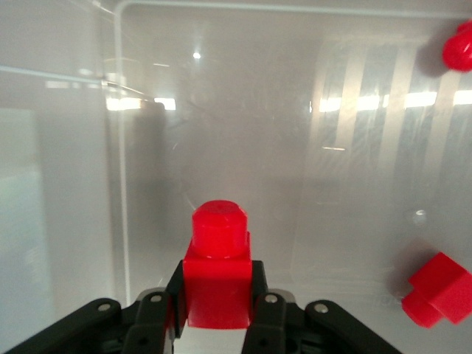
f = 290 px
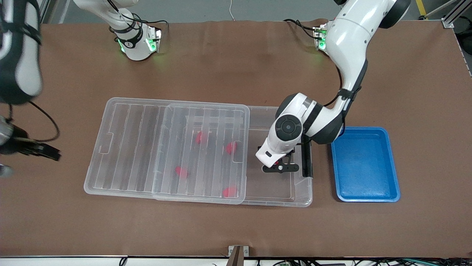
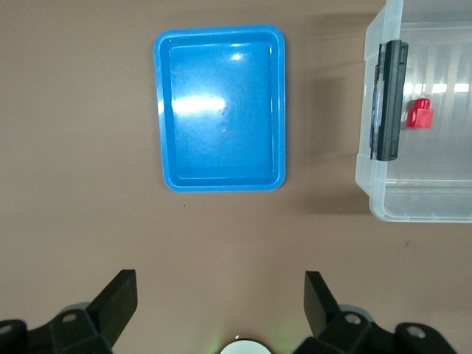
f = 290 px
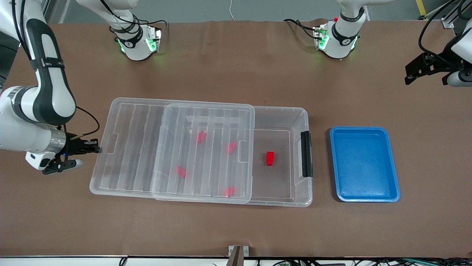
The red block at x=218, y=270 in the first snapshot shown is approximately 1.3 inches in width.
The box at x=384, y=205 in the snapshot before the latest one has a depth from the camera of 18.4 inches.
